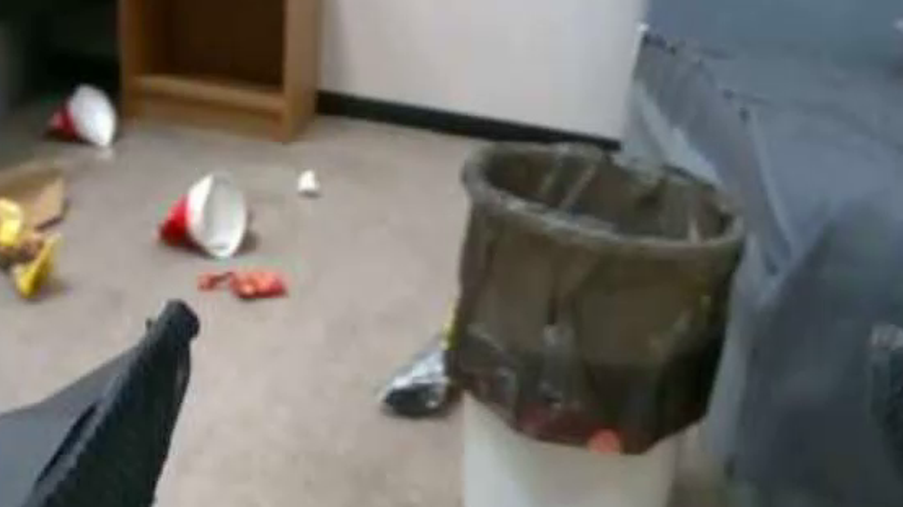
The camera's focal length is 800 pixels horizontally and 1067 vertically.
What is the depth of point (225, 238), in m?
1.203
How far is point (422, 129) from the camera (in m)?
2.033
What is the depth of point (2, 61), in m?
1.515
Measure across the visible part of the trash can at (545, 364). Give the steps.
True size ≈ 21.9 cm
Edge pixels: (449, 356), (713, 379)
Size in the image = sqrt((713 - 449)^2 + (379 - 356)^2) = 265 px
